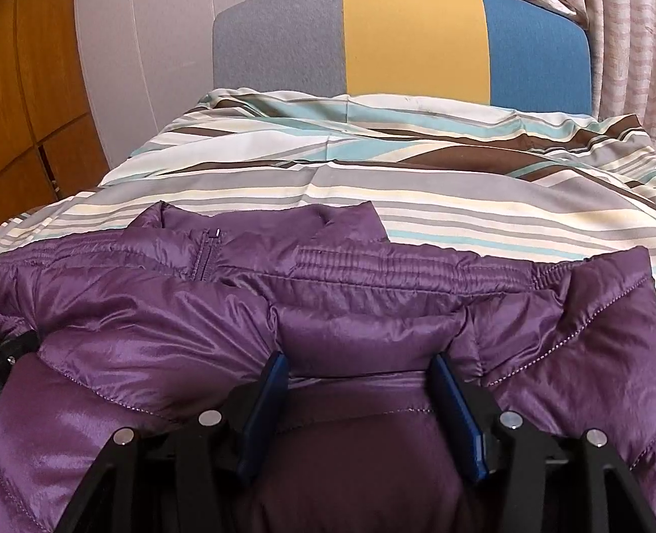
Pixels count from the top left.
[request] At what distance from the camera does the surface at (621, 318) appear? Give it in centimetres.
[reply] 9.2 cm
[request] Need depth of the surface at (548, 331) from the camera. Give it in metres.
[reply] 0.110 m
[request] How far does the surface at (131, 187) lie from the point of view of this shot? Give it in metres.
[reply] 0.340 m
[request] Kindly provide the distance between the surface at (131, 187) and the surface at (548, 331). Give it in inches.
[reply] 17.5 in
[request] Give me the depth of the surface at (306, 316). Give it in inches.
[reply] 4.7 in
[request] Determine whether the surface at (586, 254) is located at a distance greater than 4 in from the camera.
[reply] yes
